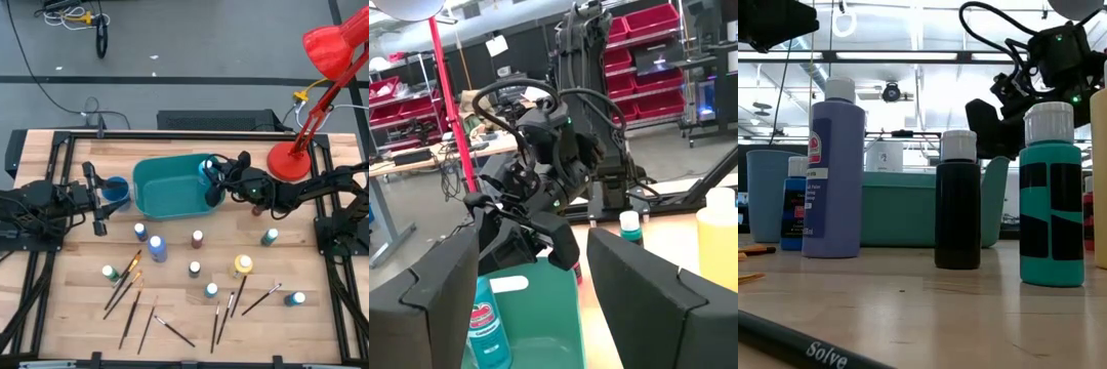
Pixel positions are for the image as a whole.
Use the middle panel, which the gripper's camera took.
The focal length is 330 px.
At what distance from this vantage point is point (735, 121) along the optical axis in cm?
382.4

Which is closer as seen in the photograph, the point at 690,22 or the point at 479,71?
the point at 690,22

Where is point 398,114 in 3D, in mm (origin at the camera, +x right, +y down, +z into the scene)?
(-2201, -1001, 4451)

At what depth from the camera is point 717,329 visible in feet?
0.179

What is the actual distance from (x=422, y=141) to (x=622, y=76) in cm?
264.1

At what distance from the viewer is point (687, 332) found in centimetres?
6.1

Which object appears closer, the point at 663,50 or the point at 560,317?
the point at 560,317

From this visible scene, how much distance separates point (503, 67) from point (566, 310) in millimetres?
4658

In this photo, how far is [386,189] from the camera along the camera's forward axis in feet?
14.757

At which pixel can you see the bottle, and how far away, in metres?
(484, 323), 0.362 metres

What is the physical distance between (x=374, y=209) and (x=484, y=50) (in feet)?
9.467

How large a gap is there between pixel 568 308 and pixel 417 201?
12.386 feet

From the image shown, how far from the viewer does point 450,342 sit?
0.072 meters

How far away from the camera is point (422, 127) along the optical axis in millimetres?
2689

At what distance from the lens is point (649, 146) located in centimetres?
402.1

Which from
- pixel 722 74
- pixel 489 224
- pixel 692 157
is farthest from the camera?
pixel 722 74

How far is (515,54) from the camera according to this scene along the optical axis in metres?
4.591

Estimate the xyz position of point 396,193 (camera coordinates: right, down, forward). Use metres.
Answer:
(-2.157, 0.119, 4.297)
